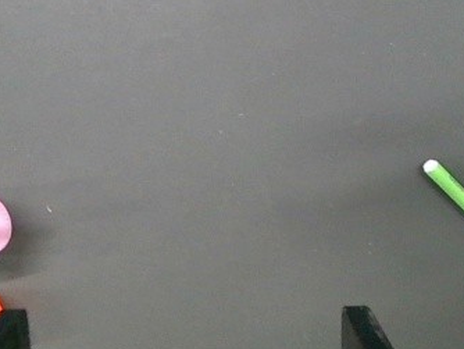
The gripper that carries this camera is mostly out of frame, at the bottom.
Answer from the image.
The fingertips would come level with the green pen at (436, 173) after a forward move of 14.7in.
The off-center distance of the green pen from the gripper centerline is 8.9in to the right.
